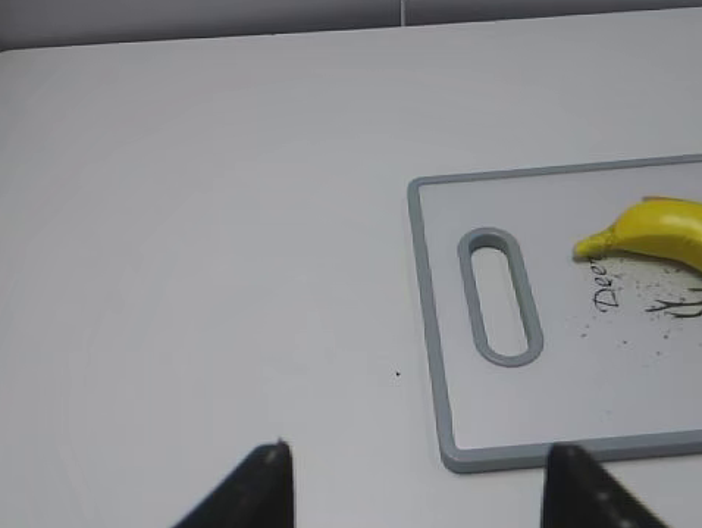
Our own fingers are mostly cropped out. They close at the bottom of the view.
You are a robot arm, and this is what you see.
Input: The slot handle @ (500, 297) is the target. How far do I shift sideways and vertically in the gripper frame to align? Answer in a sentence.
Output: You'd move 5.5 cm to the right and 7.7 cm down.
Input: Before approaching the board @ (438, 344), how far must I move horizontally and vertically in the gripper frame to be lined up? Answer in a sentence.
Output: The in-plane displacement from the gripper axis to the board @ (438, 344) amounts to 1.6 cm to the right and 9.5 cm down.
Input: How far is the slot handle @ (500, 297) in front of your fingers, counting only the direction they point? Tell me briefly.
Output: Roughly 31.6 cm ahead of the tips.
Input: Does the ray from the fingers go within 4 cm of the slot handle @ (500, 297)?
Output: no
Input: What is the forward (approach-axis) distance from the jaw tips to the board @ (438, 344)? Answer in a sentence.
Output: The board @ (438, 344) is 28.6 cm ahead.
